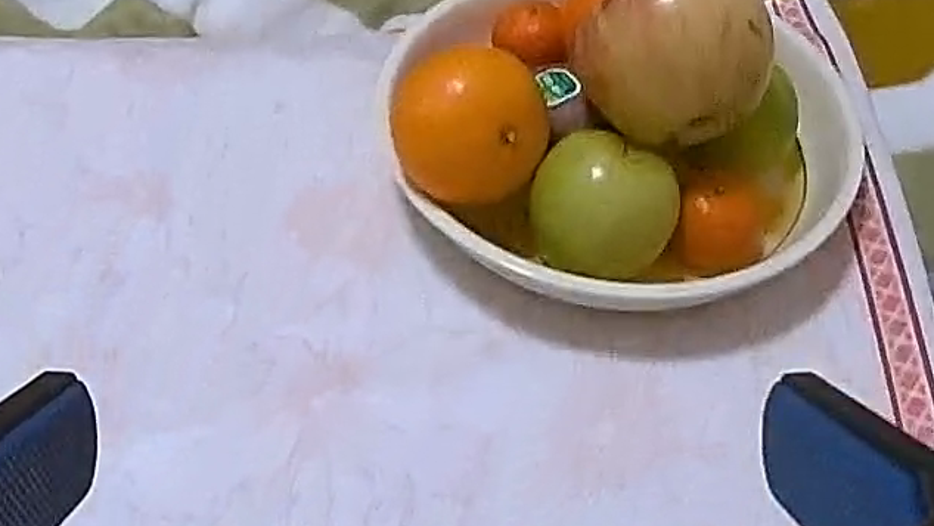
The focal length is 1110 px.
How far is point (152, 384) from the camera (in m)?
0.38
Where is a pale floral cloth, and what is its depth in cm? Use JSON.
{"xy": [171, 281], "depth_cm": 42.1}
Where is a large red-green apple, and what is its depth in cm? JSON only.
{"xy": [680, 74], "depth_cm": 37.9}
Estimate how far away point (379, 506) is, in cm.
35.1
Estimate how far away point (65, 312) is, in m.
0.41
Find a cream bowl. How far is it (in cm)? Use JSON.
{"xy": [828, 185], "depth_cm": 42.6}
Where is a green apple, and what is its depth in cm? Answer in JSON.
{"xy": [602, 203], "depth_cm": 38.5}
